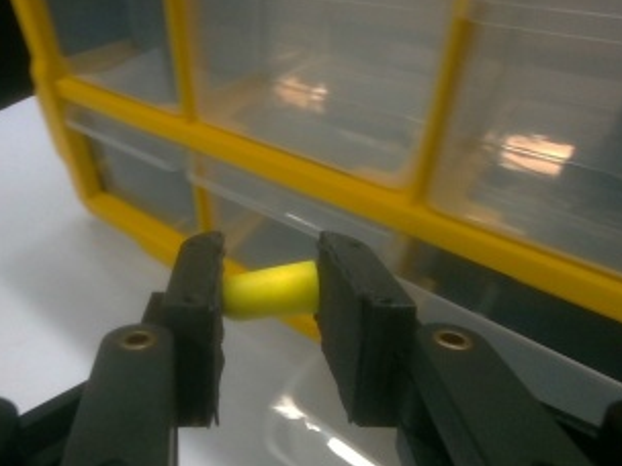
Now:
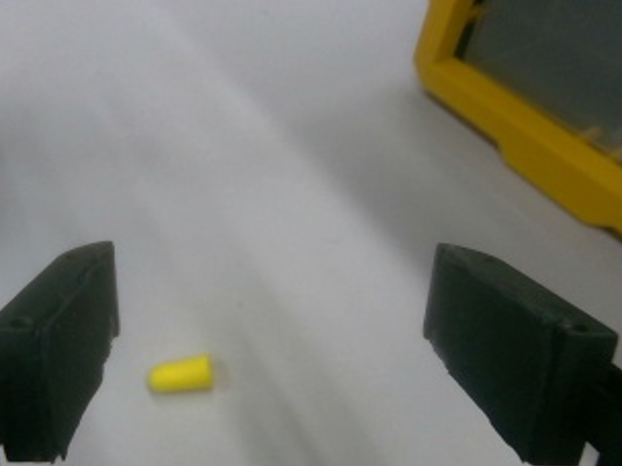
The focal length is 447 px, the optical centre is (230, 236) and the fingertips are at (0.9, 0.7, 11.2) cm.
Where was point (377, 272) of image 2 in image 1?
[51, 358]
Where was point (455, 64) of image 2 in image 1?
[103, 196]
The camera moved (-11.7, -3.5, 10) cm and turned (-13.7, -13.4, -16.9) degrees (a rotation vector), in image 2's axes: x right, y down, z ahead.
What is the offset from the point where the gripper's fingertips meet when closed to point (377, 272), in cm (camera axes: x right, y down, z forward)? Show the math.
In image 1: (51, 358)
Lens distortion: small
Without the rotation = (51, 358) rotated by (13.7, 13.4, 16.9) degrees = (156, 208)
Shift in x = 156 - 377 = -221 px
Pixels from centre = 156 - 230 = -74 px
Depth = (focal length * move right - pixels from centre * move ahead) / shift = (447 * (-11.7) - (-74) * 10) / (-221) = (-5229.9 - (-740)) / (-221) = -4489.9 / (-221) = 20.3 cm
Right of the camera = (x - centre x) * depth / focal length = (377 - 230) * 20.3 / 447 = 6.7 cm
Down from the camera = (y - centre y) * depth / focal length = (272 - 236) * 20.3 / 447 = 1.6 cm
Offset = (right, down, depth) - fingertips = (6.7, 1.6, 20.3) - (0.9, 0.7, 11.2) = (5.8, 0.9, 9.1) cm
Between the fingers? no
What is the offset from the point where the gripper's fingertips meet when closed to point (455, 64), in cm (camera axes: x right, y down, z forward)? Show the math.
In image 1: (103, 196)
Lens distortion: small
Without the rotation = (103, 196) rotated by (13.7, 13.4, 16.9) degrees = (239, 67)
Shift in x = 239 - 455 = -216 px
Pixels from centre = 239 - 230 = 9 px
Depth = (focal length * move right - pixels from centre * move ahead) / shift = (447 * (-11.7) - 9 * 10) / (-216) = (-5229.9 - 90) / (-216) = -5319.9 / (-216) = 24.6 cm
Right of the camera ~ 12.5 cm
Down from the camera ~ -9.6 cm
Offset = (right, down, depth) - fingertips = (12.5, -9.6, 24.6) - (0.9, 0.7, 11.2) = (11.6, -10.3, 13.4) cm
Between the fingers? no
